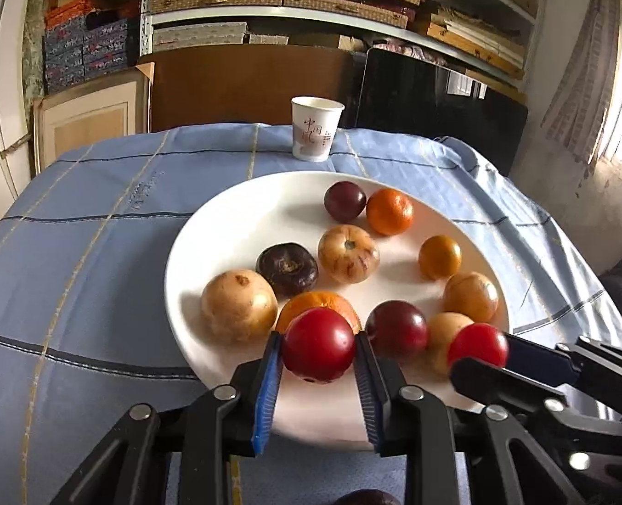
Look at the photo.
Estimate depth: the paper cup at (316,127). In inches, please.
Estimated at 13.8in.
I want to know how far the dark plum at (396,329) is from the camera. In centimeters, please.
Depth: 15.0cm.
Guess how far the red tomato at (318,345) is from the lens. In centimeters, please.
Roughly 10.2cm from the viewpoint.
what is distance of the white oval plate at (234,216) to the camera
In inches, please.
It's roughly 9.2in from the lens.
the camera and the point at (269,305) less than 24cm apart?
Yep.
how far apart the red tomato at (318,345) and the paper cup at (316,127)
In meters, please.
0.320m
